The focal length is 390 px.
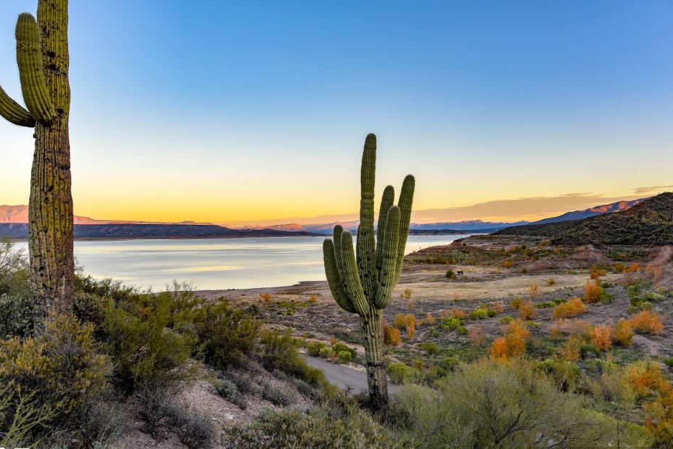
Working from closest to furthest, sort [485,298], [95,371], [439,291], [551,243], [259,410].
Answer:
[95,371] < [259,410] < [485,298] < [439,291] < [551,243]

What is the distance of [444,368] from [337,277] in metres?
6.64

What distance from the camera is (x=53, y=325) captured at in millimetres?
4599

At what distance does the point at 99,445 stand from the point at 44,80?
4.92 metres

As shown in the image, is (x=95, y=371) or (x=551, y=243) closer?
(x=95, y=371)

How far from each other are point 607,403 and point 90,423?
9977mm

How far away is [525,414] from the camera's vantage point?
5.53m

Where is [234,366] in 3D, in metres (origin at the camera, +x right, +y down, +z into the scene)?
(-2.32, 3.23, 8.89)

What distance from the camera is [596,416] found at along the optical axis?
606 centimetres

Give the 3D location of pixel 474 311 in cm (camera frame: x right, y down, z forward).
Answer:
(677, 429, 1941)

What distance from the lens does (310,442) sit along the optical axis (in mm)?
4151

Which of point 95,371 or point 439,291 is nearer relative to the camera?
point 95,371

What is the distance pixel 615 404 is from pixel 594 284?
14.8 metres

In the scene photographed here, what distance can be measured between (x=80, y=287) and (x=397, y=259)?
667 cm

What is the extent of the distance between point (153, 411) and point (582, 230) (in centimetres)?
6340

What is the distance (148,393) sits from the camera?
5479 mm

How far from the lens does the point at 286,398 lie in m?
7.86

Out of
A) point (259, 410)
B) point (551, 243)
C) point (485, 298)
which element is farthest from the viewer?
point (551, 243)

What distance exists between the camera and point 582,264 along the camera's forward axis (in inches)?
1494

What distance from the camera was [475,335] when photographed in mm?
15295

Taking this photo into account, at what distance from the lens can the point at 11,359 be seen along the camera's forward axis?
3.68m

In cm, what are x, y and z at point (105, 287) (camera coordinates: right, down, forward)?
(-501, 138, 840)

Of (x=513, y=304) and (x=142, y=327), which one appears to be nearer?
(x=142, y=327)
